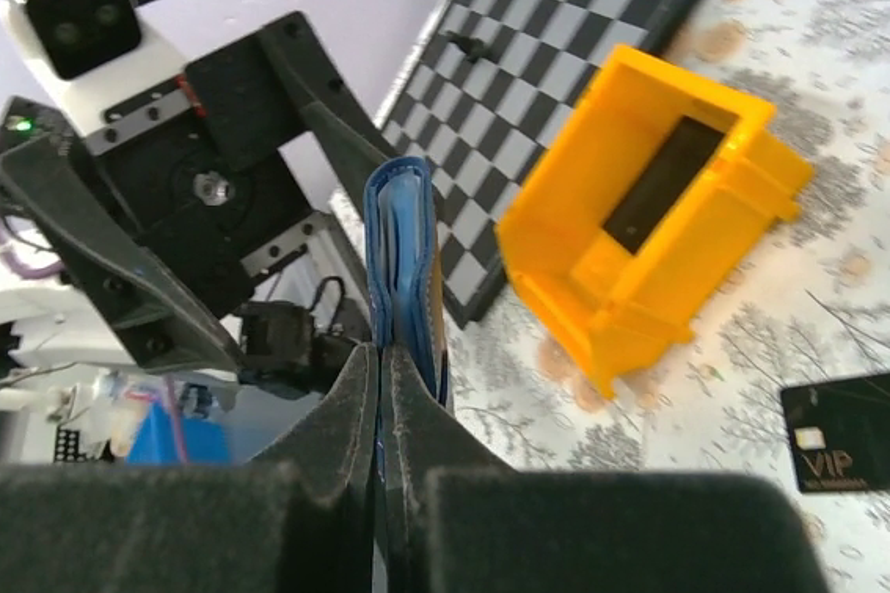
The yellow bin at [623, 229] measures 18.1 centimeters across.
